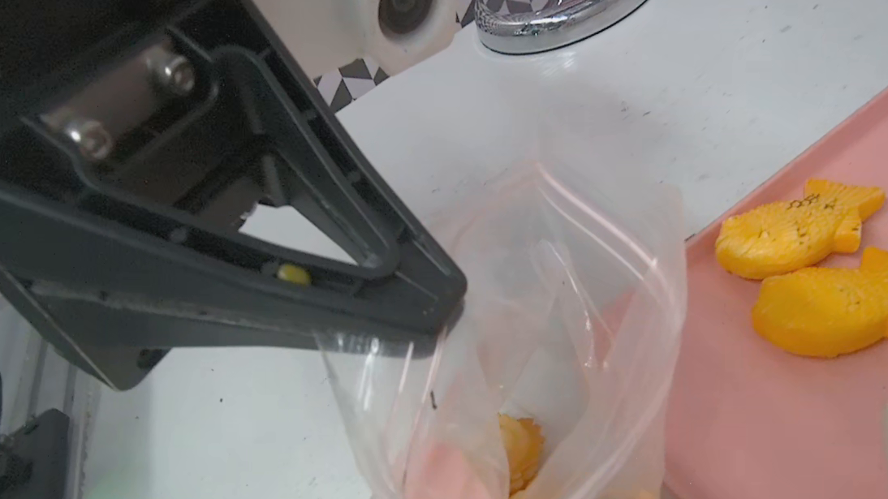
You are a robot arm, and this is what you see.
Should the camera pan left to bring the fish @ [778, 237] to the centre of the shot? no
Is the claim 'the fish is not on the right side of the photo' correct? no
